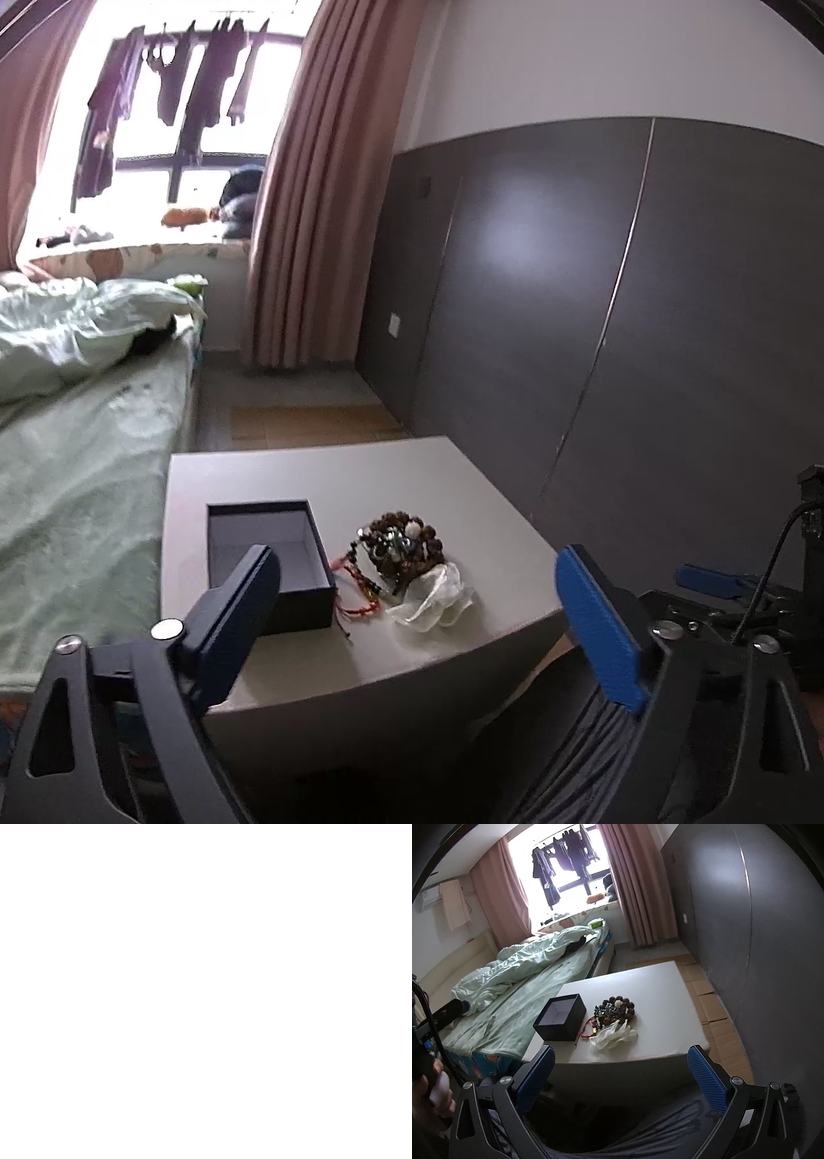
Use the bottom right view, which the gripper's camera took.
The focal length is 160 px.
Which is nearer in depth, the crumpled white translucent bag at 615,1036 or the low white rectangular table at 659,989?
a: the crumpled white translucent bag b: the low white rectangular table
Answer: a
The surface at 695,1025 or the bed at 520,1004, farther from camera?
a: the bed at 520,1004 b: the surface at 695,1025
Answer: a
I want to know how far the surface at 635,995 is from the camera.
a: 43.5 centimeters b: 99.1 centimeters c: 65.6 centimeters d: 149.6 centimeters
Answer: a
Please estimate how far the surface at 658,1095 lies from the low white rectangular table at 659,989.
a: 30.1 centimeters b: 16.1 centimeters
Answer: a
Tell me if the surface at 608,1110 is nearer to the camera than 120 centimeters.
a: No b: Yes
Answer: b
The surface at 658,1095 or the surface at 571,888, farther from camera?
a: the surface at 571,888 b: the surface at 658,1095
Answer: a
